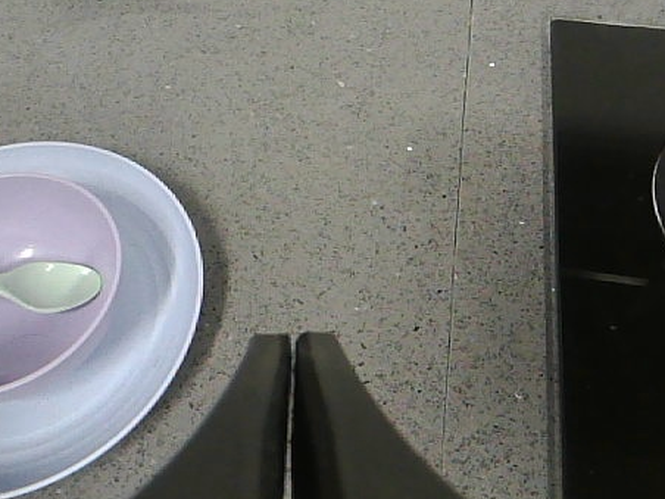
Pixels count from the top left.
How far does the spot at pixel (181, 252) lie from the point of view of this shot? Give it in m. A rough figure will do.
Approximately 0.43 metres.
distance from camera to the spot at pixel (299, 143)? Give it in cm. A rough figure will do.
Maybe 50 centimetres.
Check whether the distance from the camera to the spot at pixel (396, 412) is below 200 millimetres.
No
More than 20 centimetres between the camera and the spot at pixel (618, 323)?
Yes
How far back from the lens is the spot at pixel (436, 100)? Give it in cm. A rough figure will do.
52 centimetres or so.
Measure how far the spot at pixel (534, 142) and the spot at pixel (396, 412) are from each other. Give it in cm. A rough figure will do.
Estimated: 21 centimetres.
